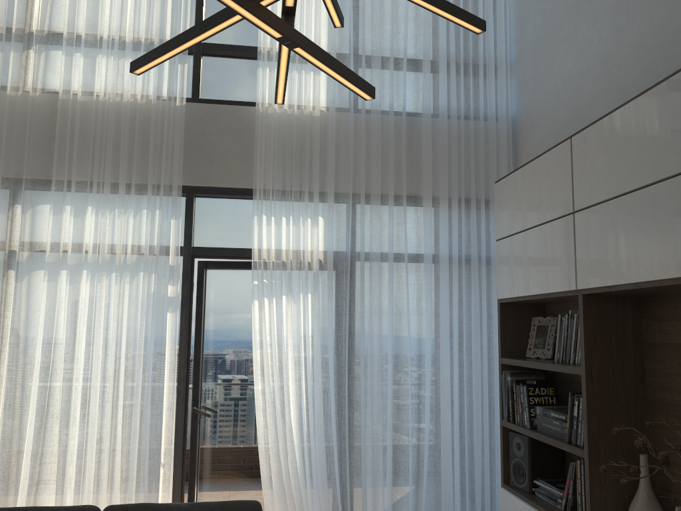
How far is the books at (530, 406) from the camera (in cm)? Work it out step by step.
Opposite edges: (536, 384), (536, 428)
Real size: about 26.7 cm
Apparent size = 428 - 384 = 44 px
Focal length: about 590 px
Depth = focal length * real size / apparent size = 590 * 26.7 / 44 = 358.0 cm
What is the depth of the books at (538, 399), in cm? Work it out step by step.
Opposite edges: (535, 384), (536, 428)
Real size: about 26.3 cm
Apparent size = sqrt((536 - 535)^2 + (428 - 384)^2) = 44 px
Depth = focal length * real size / apparent size = 590 * 26.3 / 44 = 352.7 cm
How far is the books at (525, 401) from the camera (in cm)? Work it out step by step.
Opposite edges: (532, 381), (532, 427)
Real size: about 28.3 cm
Apparent size = 427 - 381 = 46 px
Depth = focal length * real size / apparent size = 590 * 28.3 / 46 = 363.0 cm
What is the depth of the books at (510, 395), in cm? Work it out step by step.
Opposite edges: (522, 370), (522, 426)
Real size: about 35.7 cm
Apparent size = 426 - 370 = 56 px
Depth = focal length * real size / apparent size = 590 * 35.7 / 56 = 376.1 cm
